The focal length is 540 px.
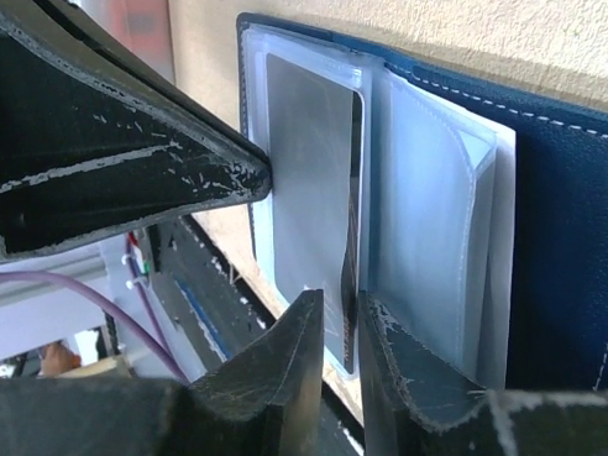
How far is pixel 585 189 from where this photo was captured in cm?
8.9

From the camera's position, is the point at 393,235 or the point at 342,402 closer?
the point at 393,235

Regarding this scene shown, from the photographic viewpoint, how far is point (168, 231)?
0.389m

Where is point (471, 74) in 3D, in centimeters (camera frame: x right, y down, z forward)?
(3.5, -3.2, 11.0)

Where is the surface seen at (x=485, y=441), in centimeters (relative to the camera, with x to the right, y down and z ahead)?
(1.1, 1.3, 3.3)

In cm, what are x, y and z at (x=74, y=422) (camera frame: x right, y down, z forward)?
(-1.3, 1.1, 3.3)

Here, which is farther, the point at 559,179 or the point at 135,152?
the point at 135,152

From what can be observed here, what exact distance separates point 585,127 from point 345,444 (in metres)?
0.169

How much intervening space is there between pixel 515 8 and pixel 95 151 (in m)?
0.117

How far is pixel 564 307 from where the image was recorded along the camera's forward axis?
9.8 cm

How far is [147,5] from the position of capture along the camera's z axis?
263 mm

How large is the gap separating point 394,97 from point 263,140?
0.237 ft

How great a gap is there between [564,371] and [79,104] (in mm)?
135

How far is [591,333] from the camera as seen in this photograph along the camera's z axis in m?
0.095

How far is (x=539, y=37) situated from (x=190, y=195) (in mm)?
114

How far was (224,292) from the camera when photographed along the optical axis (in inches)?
12.40

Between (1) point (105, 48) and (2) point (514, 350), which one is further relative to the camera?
(1) point (105, 48)

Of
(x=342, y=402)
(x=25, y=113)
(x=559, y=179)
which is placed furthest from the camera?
(x=342, y=402)

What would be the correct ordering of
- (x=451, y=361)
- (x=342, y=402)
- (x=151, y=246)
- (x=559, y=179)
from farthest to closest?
(x=151, y=246), (x=342, y=402), (x=451, y=361), (x=559, y=179)

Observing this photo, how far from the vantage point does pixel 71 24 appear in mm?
148

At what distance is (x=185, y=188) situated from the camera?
0.561 feet

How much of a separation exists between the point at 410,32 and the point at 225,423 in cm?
10.4

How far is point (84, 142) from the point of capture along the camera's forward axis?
0.155 m
